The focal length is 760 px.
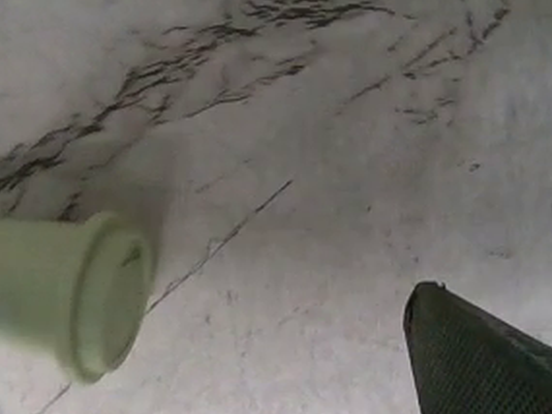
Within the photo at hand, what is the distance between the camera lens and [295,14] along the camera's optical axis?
172 mm

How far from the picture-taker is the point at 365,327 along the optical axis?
7.17 inches

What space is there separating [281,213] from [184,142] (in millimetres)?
28

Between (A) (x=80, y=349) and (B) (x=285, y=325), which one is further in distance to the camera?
(B) (x=285, y=325)

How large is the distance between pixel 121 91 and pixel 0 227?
4.1 cm

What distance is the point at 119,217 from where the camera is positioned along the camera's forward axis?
17.8cm

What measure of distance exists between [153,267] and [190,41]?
0.054m

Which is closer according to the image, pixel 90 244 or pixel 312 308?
pixel 90 244

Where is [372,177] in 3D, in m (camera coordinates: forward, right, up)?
(0.177, 0.022, 0.007)

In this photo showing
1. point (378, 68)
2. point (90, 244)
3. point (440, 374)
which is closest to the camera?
point (440, 374)

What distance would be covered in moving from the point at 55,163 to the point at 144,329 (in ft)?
0.149

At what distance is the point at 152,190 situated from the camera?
0.582 feet

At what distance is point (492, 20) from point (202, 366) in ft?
0.340

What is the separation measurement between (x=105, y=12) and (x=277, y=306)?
7.9 centimetres

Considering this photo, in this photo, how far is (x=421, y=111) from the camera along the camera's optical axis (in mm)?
175

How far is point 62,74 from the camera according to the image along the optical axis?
6.86 inches

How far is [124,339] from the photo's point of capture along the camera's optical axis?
168mm

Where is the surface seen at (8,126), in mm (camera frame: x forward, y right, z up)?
(176, -64, 19)

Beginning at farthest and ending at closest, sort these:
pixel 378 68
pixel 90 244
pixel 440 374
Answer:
pixel 378 68 > pixel 90 244 > pixel 440 374

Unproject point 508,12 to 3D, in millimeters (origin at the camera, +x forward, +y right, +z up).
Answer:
(171, 50, 42)

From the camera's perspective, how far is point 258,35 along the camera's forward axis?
0.566 feet

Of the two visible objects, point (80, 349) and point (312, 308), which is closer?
point (80, 349)

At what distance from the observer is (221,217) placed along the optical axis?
7.02 inches
